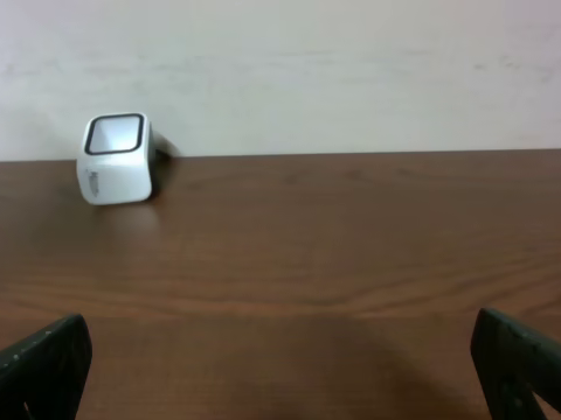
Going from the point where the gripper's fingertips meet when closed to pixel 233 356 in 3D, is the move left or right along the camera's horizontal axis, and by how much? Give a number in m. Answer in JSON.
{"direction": "left", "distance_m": 0.035}

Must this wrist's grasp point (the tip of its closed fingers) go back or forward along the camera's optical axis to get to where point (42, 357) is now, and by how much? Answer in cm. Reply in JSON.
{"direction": "back", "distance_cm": 1.9}

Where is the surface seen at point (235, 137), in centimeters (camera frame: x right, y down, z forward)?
(-7.1, -11.5, 59.7)

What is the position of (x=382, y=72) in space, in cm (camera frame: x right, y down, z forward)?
(14.7, -19.7, 54.4)

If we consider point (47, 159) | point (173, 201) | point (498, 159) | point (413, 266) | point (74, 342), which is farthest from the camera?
point (47, 159)

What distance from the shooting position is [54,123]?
1.943 feet

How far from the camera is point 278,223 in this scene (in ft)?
1.446

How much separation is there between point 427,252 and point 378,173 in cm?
18.2

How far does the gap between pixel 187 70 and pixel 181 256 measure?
0.968 feet

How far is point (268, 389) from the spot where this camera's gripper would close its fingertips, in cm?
19.3

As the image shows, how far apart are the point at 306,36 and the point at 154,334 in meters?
0.425

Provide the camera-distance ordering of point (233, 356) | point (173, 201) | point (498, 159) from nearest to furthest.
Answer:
point (233, 356) < point (173, 201) < point (498, 159)

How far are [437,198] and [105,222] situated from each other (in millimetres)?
410

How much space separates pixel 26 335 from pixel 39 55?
0.425 metres

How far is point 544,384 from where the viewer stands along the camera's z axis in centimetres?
7.3

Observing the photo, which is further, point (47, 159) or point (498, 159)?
point (47, 159)

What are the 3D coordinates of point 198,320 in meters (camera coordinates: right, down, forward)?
(-0.070, 0.094, 0.320)

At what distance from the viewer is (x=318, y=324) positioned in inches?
12.26

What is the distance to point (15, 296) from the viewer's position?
0.349 metres

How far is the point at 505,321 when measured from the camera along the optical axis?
8.5 centimetres

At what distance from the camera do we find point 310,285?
1.156 ft

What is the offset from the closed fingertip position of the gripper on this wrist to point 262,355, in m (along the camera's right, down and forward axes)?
(-0.012, 0.076, 0.194)

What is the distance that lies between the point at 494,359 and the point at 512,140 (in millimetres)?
613

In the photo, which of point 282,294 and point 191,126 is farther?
point 191,126

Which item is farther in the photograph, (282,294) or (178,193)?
(178,193)

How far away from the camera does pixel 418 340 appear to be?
29.6 centimetres

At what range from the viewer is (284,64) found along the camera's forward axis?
53.9cm
